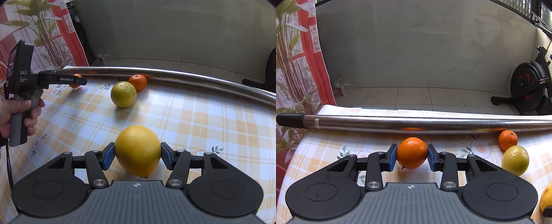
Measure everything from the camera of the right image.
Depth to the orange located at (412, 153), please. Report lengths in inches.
Somewhere near 4.8in.
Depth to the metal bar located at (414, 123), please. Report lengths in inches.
Somewhere near 7.6in.
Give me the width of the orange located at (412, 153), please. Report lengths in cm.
I'd put it at 3.5cm.
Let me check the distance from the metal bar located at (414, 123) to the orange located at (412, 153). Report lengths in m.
Around 0.074m, point to point.
